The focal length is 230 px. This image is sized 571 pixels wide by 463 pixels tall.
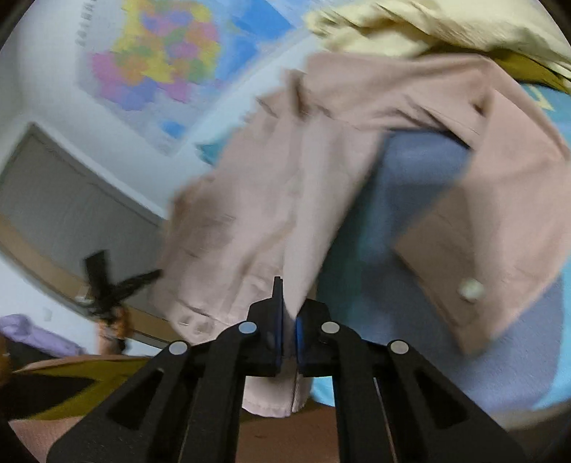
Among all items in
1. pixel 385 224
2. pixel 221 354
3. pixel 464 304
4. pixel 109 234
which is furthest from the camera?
pixel 109 234

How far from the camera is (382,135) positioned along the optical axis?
21.6 cm

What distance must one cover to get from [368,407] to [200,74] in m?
0.71

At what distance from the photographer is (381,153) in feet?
0.70

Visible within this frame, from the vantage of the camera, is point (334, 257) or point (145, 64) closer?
point (334, 257)

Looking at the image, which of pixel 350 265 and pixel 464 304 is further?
pixel 350 265

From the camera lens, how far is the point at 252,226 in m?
0.30

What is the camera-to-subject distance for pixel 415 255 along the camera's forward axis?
133mm

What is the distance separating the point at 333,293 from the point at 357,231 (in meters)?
0.06

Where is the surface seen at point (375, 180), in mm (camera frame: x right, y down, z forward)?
(86, -49, 200)

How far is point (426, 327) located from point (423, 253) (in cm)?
4.9

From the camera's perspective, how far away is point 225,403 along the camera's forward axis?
45 millimetres

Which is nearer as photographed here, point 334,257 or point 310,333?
point 310,333

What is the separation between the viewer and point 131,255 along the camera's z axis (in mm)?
1257

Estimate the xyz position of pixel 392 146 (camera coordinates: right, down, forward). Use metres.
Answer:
(0.113, -0.090, 0.207)

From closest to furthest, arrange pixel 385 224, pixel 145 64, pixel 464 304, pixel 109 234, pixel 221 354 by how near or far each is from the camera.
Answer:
1. pixel 221 354
2. pixel 464 304
3. pixel 385 224
4. pixel 145 64
5. pixel 109 234

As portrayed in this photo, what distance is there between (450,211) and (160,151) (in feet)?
3.41

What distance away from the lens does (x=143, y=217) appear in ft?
4.42

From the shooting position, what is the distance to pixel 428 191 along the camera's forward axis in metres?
0.15

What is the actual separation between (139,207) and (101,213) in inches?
11.81

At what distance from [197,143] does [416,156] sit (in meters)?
0.78

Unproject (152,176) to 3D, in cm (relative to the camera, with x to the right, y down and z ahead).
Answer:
(-72.4, -30.1, 104.4)

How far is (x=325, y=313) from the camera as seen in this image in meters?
0.09
